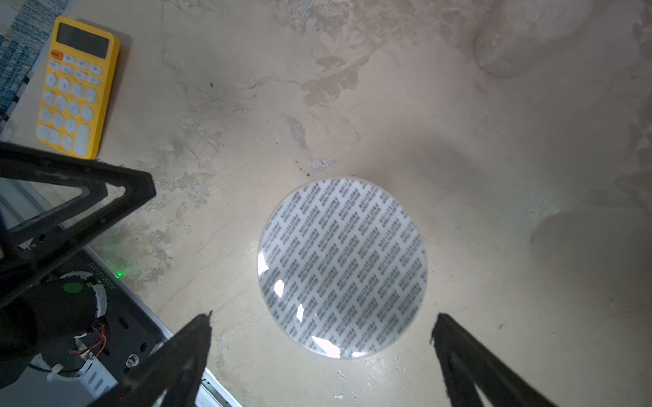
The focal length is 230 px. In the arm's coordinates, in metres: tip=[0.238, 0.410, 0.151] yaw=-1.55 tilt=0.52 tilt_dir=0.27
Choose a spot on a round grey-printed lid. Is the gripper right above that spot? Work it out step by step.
Round grey-printed lid: at (342, 267)
Going straight down, the gripper lands at: (329, 312)
Error right in the picture ≈ 0.006 m
Error up in the picture ≈ 0.021 m
Picture right, in the arm's axes = (cos(yaw), sin(yaw)) = (cos(-1.55), sin(-1.55)) = (0.021, -1.000)
Picture up, in the arm's axes = (-sin(yaw), cos(yaw)) = (1.000, 0.021)
Move = error right × picture right + error up × picture up = 0.006 × (0.021, -1.000) + 0.021 × (1.000, 0.021) = (0.021, -0.006) m
Target = tip + move = (0.238, 0.410) + (0.021, -0.006) = (0.259, 0.404) m
Distance to move = √(0.021² + (-0.006)²) = 0.022 m
Lined up (within 0.02 m)? 0.022 ≥ 0.02, so no
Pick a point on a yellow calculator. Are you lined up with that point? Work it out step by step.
Yellow calculator: at (75, 88)
Going straight down, the gripper lands at: (329, 312)
Error right in the picture ≈ -0.307 m
Error up in the picture ≈ 0.176 m
Picture right, in the arm's axes = (cos(yaw), sin(yaw)) = (cos(-1.55), sin(-1.55)) = (0.021, -1.000)
Picture up, in the arm's axes = (-sin(yaw), cos(yaw)) = (1.000, 0.021)
Move = error right × picture right + error up × picture up = -0.307 × (0.021, -1.000) + 0.176 × (1.000, 0.021) = (0.170, 0.311) m
Target = tip + move = (0.238, 0.410) + (0.170, 0.311) = (0.408, 0.721) m
Distance to move = √(0.170² + 0.311²) = 0.354 m
Lined up (within 0.02 m)? 0.354 ≥ 0.02, so no
